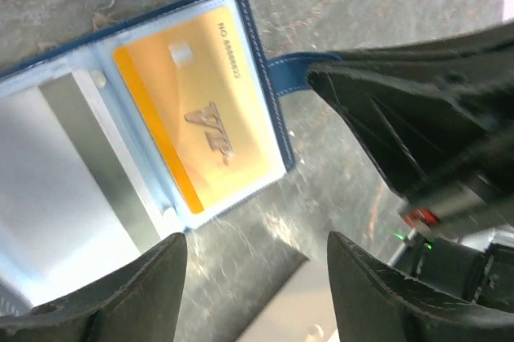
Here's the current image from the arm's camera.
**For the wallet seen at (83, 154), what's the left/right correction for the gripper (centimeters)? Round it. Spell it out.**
left seven centimetres

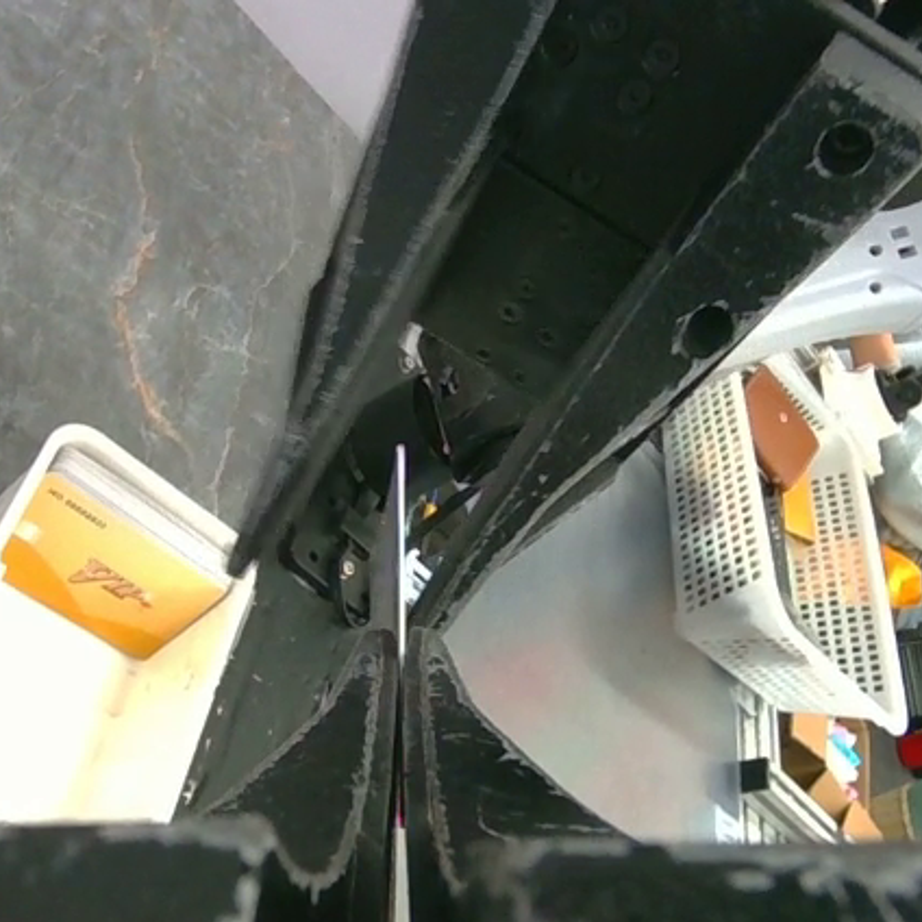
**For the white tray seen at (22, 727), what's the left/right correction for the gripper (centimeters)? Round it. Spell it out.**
left fourteen centimetres

